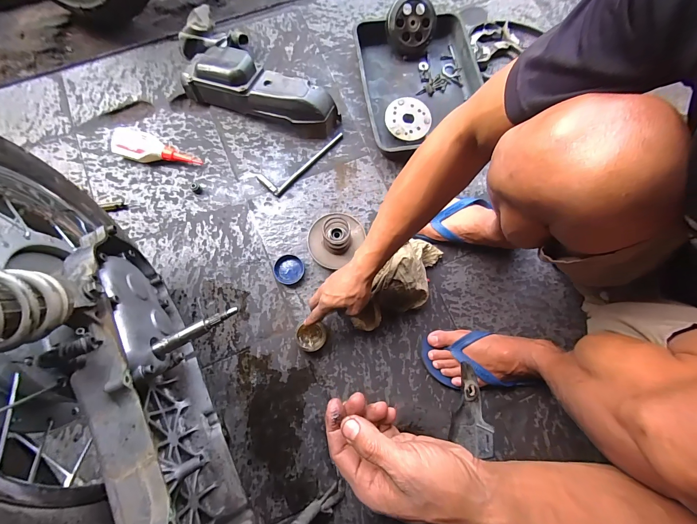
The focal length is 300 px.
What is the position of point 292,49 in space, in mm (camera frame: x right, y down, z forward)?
(-137, -521, 749)

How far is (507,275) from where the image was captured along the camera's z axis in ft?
2.11

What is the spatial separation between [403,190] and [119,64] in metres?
0.80

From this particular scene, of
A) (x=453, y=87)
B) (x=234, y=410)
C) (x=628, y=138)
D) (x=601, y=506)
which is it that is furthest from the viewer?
(x=453, y=87)

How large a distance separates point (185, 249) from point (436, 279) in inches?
20.78

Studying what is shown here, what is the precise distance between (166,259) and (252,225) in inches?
7.26

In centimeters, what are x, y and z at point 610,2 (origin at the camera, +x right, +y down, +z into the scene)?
(18.0, -17.8, 21.0)

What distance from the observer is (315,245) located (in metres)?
0.62

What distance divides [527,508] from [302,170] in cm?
63.4

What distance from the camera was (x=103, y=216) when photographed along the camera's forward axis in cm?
48.2

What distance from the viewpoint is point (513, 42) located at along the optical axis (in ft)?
2.44

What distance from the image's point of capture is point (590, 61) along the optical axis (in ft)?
0.73

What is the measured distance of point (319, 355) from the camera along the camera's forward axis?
23.58 inches

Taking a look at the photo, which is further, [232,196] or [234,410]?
[232,196]

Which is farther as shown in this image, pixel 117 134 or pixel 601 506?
pixel 117 134

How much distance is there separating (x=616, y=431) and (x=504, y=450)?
39.1 centimetres

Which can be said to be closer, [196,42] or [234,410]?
[234,410]

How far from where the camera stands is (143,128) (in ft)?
2.27

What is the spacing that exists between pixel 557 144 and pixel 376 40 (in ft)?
2.21

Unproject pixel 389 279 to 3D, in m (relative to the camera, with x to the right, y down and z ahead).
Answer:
(0.075, 0.032, 0.555)

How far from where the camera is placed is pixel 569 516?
0.778 ft

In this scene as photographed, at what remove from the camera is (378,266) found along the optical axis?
46.7 cm

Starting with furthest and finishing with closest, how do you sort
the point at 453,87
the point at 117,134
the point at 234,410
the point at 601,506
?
the point at 453,87
the point at 117,134
the point at 234,410
the point at 601,506
